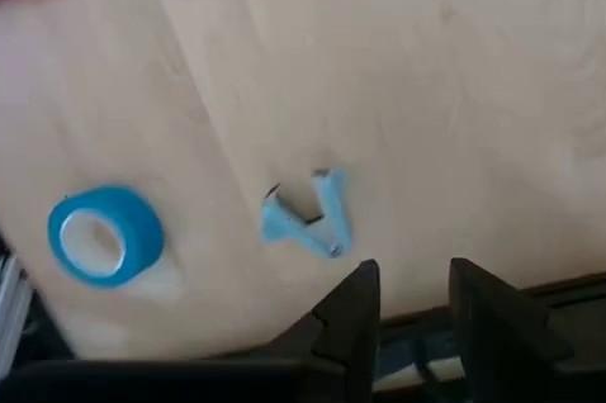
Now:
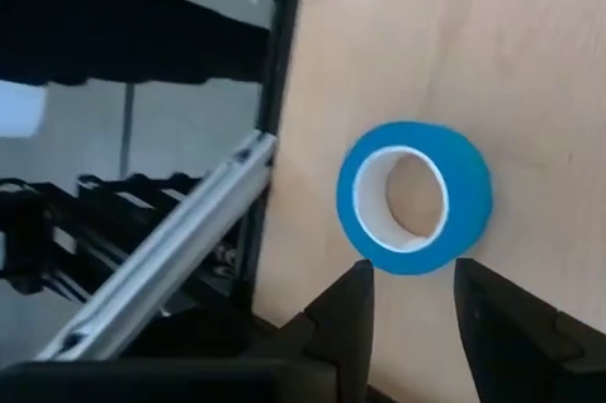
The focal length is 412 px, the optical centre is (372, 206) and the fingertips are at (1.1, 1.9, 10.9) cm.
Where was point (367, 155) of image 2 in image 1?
[57, 228]
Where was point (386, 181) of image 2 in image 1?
[90, 231]
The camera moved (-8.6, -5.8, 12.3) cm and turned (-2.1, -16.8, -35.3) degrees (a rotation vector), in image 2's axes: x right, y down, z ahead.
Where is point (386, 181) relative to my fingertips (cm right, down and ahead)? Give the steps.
Same point in image 1: (90, 231)
Lens distortion: small
With the camera's turn undone = (90, 231) rotated by (2.1, 16.8, 35.3) degrees = (270, 101)
Disparity in x = 270 - 386 = -116 px
Pixels from centre = 270 - 372 = -102 px
Depth = (focal length * move right - pixels from centre * move ahead) / disparity = (412 * (-8.6) - (-102) * 12.3) / (-116) = (-3543.2 - (-1254.6)) / (-116) = -2288.6 / (-116) = 19.7 cm
Right of the camera = (x - centre x) * depth / focal length = (386 - 372) * 19.7 / 412 = 0.7 cm
Down from the camera = (y - centre y) * depth / focal length = (181 - 206) * 19.7 / 412 = -1.2 cm
Offset = (right, down, depth) - fingertips = (0.7, -1.2, 19.7) - (1.1, 1.9, 10.9) = (-0.4, -3.1, 8.8) cm
If I closed now, would that point be between the fingertips? no
